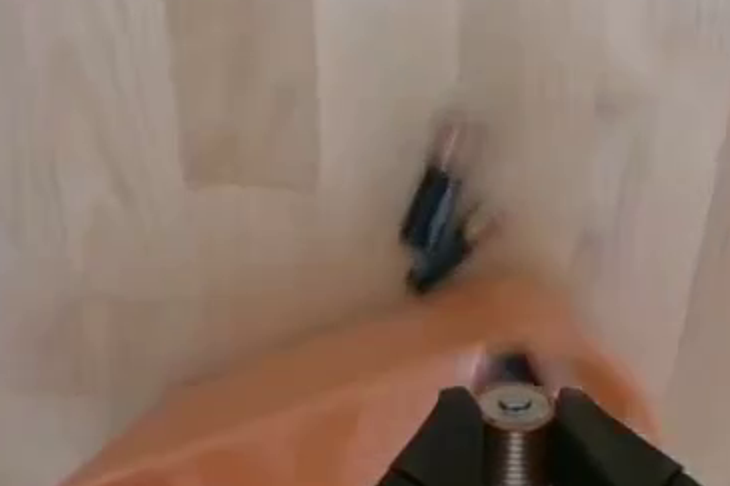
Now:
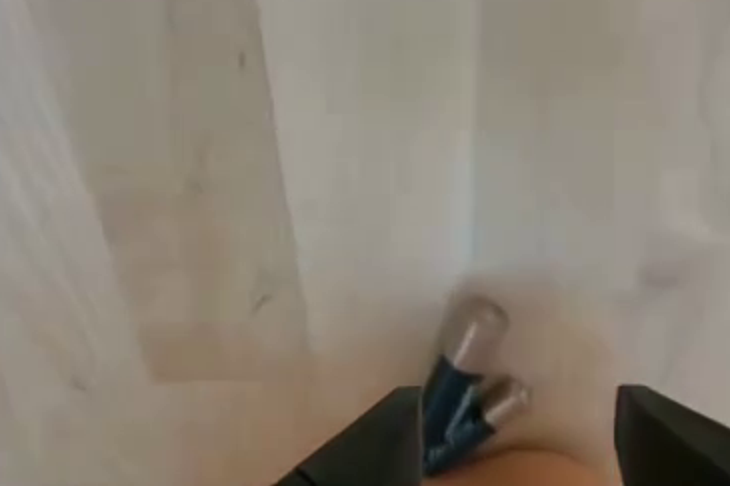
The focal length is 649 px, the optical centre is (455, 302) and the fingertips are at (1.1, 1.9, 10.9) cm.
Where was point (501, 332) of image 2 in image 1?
[479, 146]
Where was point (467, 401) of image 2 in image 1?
[448, 200]
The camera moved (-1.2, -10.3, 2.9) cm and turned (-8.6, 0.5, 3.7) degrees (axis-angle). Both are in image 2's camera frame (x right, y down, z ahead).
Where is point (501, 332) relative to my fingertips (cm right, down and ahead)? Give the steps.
Match in image 1: (479, 146)
Lens distortion: small
With the camera's turn undone = (479, 146) rotated by (8.6, -0.5, -3.7) degrees = (461, 37)
Parallax in y = 37 − 332 = -295 px
Pixels from centre = 37 − 302 = -265 px
Depth = (focal length × move down − pixels from centre × move ahead) ÷ parallax = (649 × (-10.3) − (-265) × 2.9) ÷ (-295) = (-6684.7 − (-768.5)) ÷ (-295) = -5916.2 ÷ (-295) = 20.1 cm
Right of the camera = (x − centre x) × depth ÷ focal length = (501 − 455) × 20.1 ÷ 649 = 1.4 cm
Down from the camera = (y − centre y) × depth ÷ focal length = (332 − 302) × 20.1 ÷ 649 = 0.9 cm
From the fingertips = (right, down, depth) − fingertips = (1.4, 0.9, 20.1) − (1.1, 1.9, 10.9) = (0.3, -1.0, 9.2) cm
Between the fingers? no
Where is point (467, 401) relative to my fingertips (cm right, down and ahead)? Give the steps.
Match in image 1: (448, 200)
Lens distortion: small
With the camera's turn undone = (448, 200) rotated by (8.6, -0.5, -3.7) degrees = (432, 98)
Parallax in y = 98 − 401 = -303 px
Pixels from centre = 98 − 302 = -204 px
Depth = (focal length × move down − pixels from centre × move ahead) ÷ parallax = (649 × (-10.3) − (-204) × 2.9) ÷ (-303) = (-6684.7 − (-591.6)) ÷ (-303) = -6093.1 ÷ (-303) = 20.1 cm
Right of the camera = (x − centre x) × depth ÷ focal length = (467 − 455) × 20.1 ÷ 649 = 0.4 cm
Down from the camera = (y − centre y) × depth ÷ focal length = (401 − 302) × 20.1 ÷ 649 = 3.1 cm
From the fingertips = (right, down, depth) − fingertips = (0.4, 3.1, 20.1) − (1.1, 1.9, 10.9) = (-0.7, 1.2, 9.2) cm
Between the fingers? no
